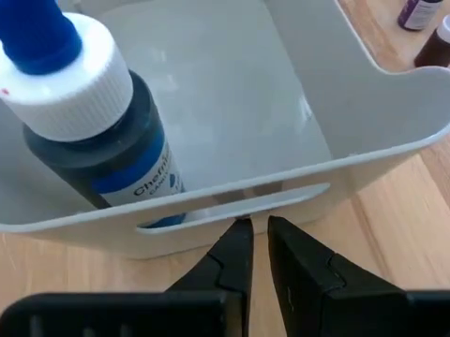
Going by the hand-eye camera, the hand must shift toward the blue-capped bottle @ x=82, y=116 up.
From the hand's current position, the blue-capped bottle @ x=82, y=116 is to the left.
